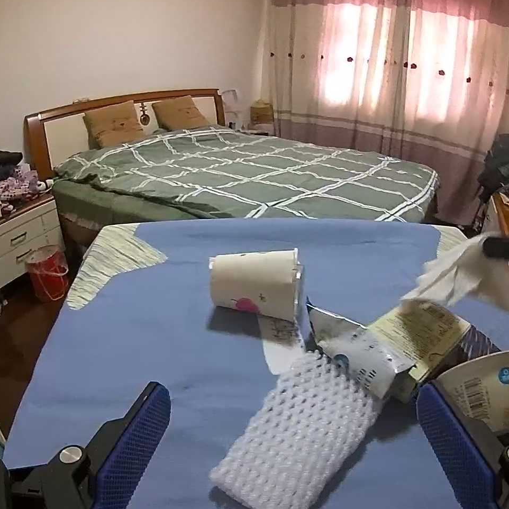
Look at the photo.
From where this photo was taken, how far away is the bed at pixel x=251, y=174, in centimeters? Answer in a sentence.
From the viewpoint of this photo, the bed at pixel x=251, y=174 is 150.7 centimeters away.

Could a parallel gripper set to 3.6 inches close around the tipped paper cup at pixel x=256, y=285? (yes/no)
Yes.

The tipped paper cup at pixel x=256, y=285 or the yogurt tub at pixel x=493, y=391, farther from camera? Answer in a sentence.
Depth comparison of the tipped paper cup at pixel x=256, y=285 and the yogurt tub at pixel x=493, y=391: the farther is the tipped paper cup.

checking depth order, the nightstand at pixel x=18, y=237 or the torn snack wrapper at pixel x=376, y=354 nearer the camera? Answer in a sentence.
Comparing how far the nightstand at pixel x=18, y=237 and the torn snack wrapper at pixel x=376, y=354 are from the camera, the nearer is the torn snack wrapper.

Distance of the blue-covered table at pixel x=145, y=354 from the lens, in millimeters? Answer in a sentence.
Along the camera's viewing axis, the blue-covered table at pixel x=145, y=354 is 281 millimeters out.

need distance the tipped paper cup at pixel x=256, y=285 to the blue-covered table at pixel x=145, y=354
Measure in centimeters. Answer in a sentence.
The straight-line distance between the tipped paper cup at pixel x=256, y=285 and the blue-covered table at pixel x=145, y=354 is 12.5 centimeters.

